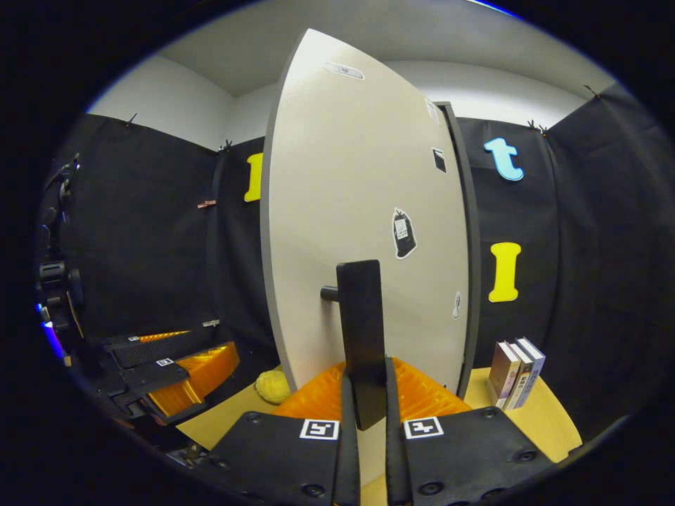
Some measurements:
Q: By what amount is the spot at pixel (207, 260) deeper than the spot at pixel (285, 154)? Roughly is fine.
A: About 0.83 metres
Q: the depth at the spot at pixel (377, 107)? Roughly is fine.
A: About 0.19 metres
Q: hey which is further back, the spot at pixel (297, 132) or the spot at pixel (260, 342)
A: The spot at pixel (260, 342)
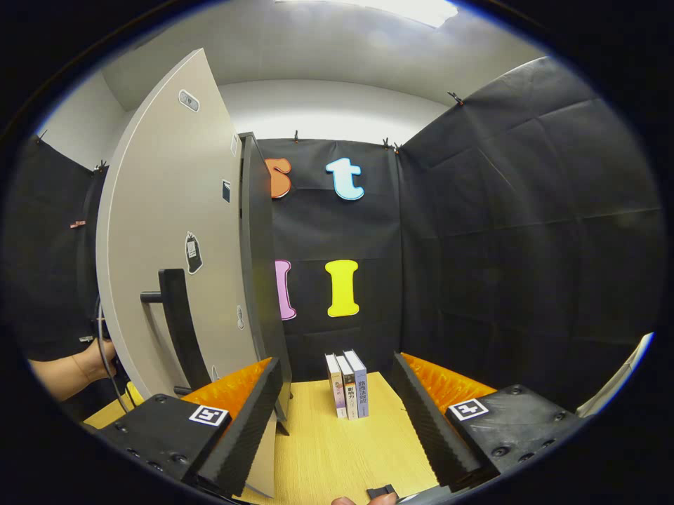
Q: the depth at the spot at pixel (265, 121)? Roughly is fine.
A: About 1.04 metres
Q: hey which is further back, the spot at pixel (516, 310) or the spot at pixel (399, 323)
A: The spot at pixel (399, 323)
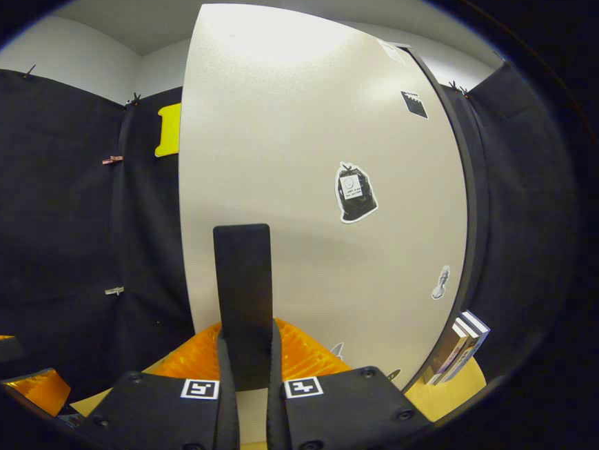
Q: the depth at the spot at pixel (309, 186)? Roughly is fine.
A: About 0.15 metres
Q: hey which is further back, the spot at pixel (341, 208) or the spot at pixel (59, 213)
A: The spot at pixel (59, 213)
